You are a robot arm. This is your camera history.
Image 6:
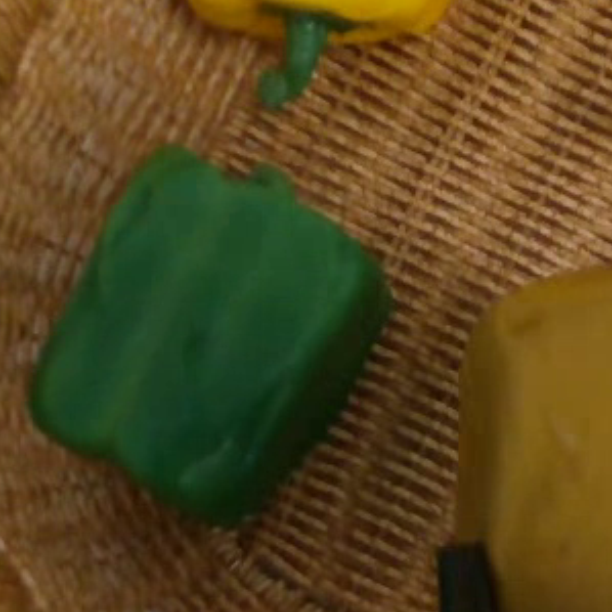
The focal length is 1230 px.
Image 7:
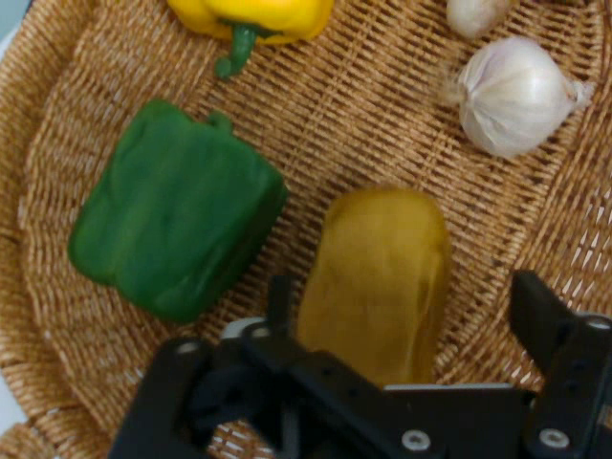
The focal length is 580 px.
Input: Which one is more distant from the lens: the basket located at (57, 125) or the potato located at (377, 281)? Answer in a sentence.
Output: As for the basket located at (57, 125) and the potato located at (377, 281), the farther away is the basket.
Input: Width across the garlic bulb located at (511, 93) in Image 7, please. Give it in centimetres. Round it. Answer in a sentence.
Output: The span of the garlic bulb located at (511, 93) in Image 7 from edge to edge is 5 cm.
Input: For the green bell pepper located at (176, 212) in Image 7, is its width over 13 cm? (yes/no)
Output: No.
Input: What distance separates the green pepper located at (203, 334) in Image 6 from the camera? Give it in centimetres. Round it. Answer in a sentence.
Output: Along the camera's viewing axis, the green pepper located at (203, 334) in Image 6 is 28 cm out.
